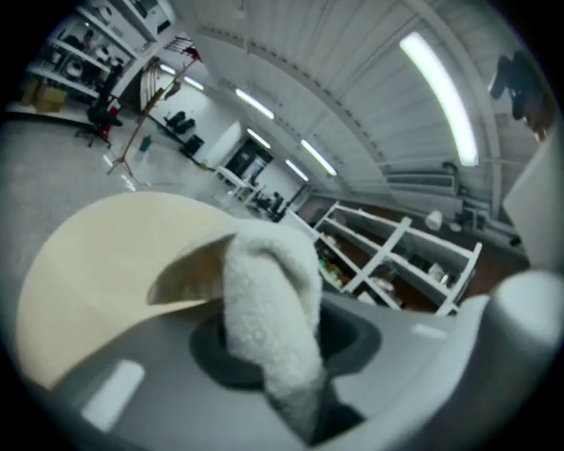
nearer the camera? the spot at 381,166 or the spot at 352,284 The spot at 352,284
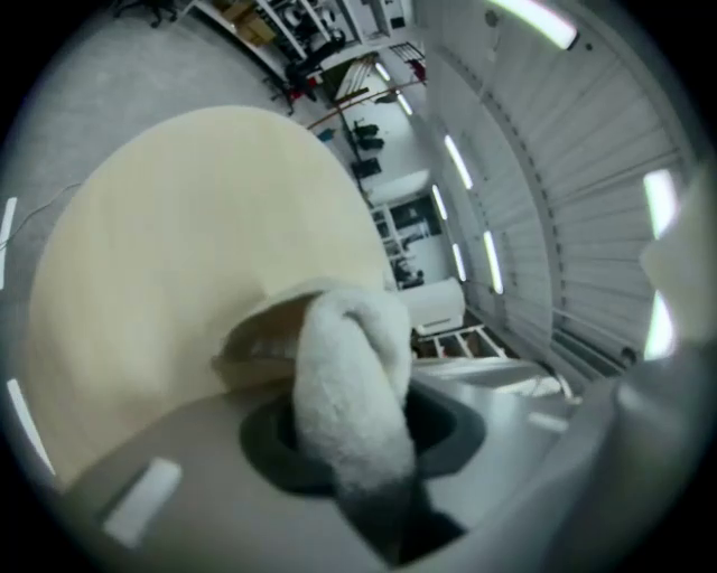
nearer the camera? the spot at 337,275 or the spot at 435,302 The spot at 337,275
